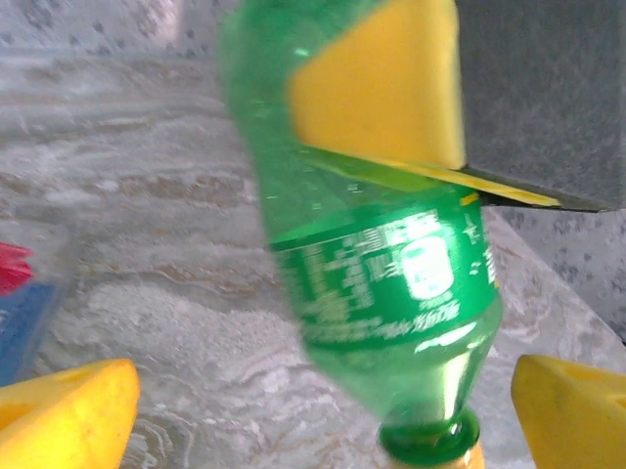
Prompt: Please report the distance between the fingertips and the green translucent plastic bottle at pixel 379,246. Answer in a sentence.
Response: Measured at the fingertips, my distance to the green translucent plastic bottle at pixel 379,246 is 1.4 in.

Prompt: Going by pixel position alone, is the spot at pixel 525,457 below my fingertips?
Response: Yes.

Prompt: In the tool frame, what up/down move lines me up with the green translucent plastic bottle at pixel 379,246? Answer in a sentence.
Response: The up/down move of the end effector in its own frame that lines it up with the green translucent plastic bottle at pixel 379,246 is 1.2 in up.

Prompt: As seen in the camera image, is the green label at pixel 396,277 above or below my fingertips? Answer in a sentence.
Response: In the camera image, the green label at pixel 396,277 is above the fingertips.

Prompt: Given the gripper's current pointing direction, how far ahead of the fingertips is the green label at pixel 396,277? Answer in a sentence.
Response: The remaining forward travel before the fingers are even with the green label at pixel 396,277 is 0.3 in.

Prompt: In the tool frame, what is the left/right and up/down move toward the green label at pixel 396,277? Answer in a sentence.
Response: Getting the TCP in line with the green label at pixel 396,277 takes 0.7 in to the right and 1.0 in up.

